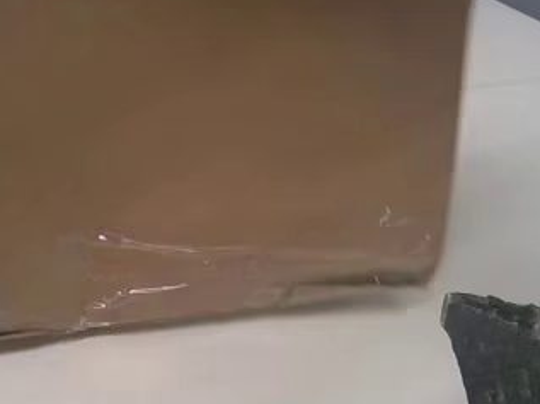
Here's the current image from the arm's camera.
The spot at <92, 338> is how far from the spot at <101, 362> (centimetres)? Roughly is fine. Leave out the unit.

1

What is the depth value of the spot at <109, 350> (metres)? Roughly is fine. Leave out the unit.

0.23

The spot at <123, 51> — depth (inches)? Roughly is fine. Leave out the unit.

7

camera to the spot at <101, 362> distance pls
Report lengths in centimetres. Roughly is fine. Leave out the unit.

23

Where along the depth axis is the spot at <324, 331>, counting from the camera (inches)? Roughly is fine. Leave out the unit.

11

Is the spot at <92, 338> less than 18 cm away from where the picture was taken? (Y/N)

N.

